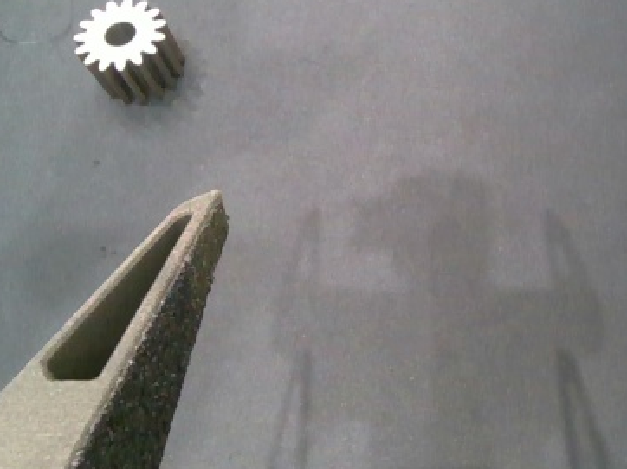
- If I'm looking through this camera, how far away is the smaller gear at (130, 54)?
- 9.9 inches
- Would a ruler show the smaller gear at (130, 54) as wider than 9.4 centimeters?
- No
